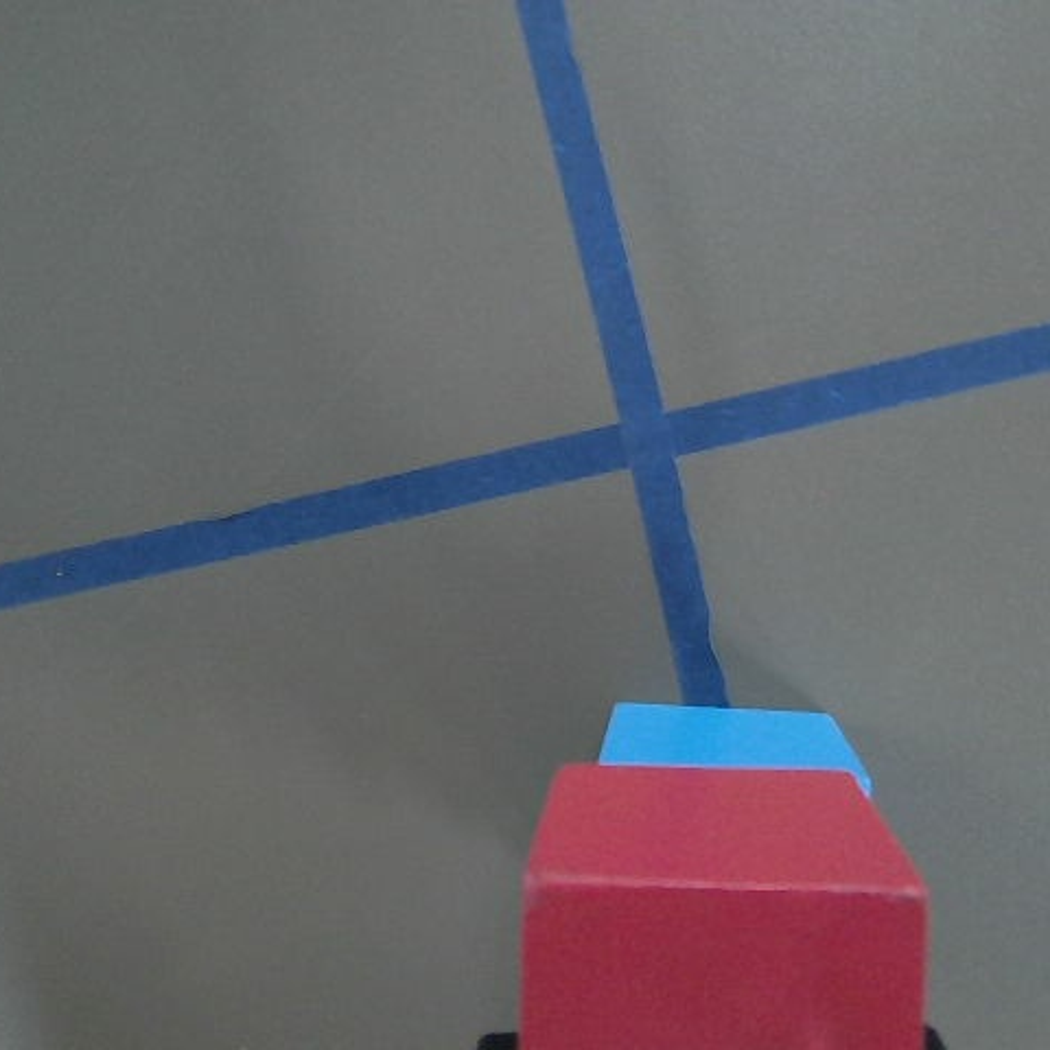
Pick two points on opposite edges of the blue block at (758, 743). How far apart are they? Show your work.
Actual span ≈ 4.9 cm
Edge pixels: (608, 726), (855, 755)
Apparent span = √((855 - 608)² + (755 - 726)²) = 249 px
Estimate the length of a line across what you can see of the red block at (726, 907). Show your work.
Actual span ≈ 5.0 cm
Edge pixels: (526, 907), (926, 907)
Apparent span = 926 - 526 = 400 px
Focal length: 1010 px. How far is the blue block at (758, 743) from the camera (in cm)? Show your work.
Distance from the camera = focal length × actual span / apparent span = 1010 × 4.9 / 249 = 19.9 cm
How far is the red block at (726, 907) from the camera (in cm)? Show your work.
Distance from the camera = focal length × actual span / apparent span = 1010 × 5.0 / 400 = 12.6 cm
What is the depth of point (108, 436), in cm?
23.0
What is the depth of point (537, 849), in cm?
13.4
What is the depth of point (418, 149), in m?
0.222
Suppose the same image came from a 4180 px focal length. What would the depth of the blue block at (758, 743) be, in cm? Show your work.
Distance from the camera = focal length × actual span / apparent span = 4180 × 4.9 / 249 = 82.3 cm
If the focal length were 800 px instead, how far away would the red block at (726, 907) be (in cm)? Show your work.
Distance from the camera = focal length × actual span / apparent span = 800 × 5.0 / 400 = 10.0 cm
